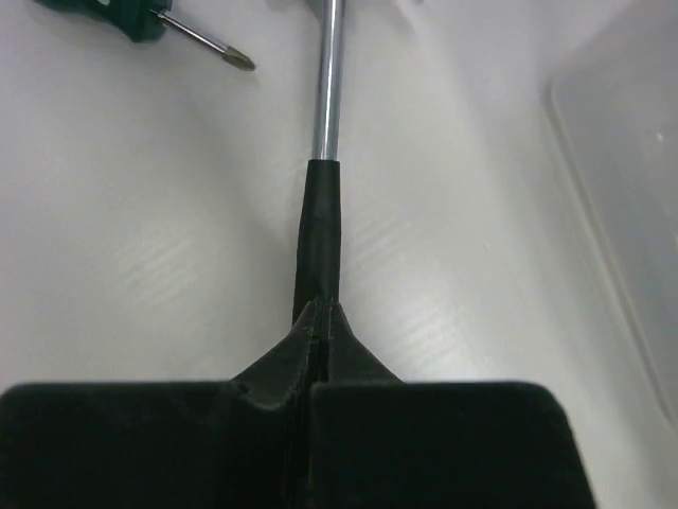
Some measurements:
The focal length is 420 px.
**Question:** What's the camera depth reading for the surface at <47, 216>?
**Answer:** roughly 16.7 centimetres

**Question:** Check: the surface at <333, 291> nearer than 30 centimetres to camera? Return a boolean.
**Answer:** true

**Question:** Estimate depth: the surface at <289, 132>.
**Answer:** roughly 17.4 centimetres

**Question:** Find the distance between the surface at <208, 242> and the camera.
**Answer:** roughly 17.3 centimetres

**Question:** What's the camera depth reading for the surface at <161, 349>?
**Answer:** roughly 17.4 centimetres

